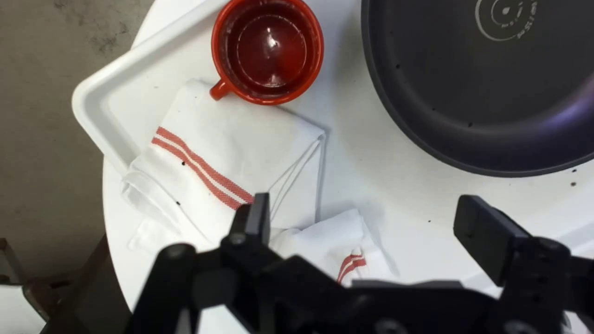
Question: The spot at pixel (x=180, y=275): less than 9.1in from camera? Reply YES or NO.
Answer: YES.

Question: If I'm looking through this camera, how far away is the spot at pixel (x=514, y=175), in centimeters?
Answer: Looks like 33.2cm.

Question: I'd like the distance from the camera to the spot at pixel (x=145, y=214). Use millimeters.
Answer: 395mm.

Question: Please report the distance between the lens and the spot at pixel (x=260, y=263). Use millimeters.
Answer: The spot at pixel (x=260, y=263) sits about 103mm away.

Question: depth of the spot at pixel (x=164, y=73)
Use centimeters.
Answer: The spot at pixel (x=164, y=73) sits about 36.0cm away.

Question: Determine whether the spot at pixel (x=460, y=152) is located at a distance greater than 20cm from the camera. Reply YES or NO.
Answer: YES.

